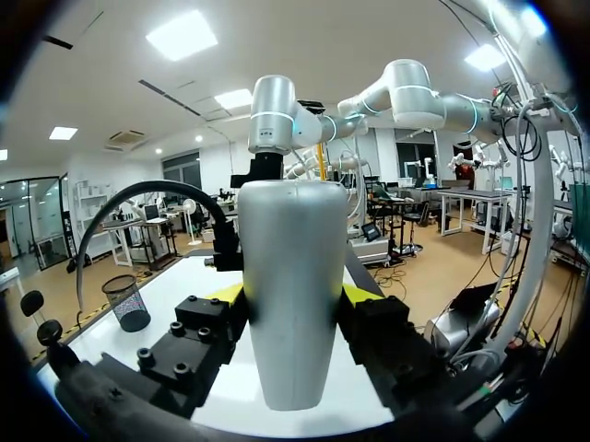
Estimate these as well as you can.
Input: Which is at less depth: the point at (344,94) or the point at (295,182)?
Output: point at (295,182)
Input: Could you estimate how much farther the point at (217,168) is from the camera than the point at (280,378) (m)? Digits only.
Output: 5.16
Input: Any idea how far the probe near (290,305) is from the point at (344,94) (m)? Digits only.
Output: 3.88
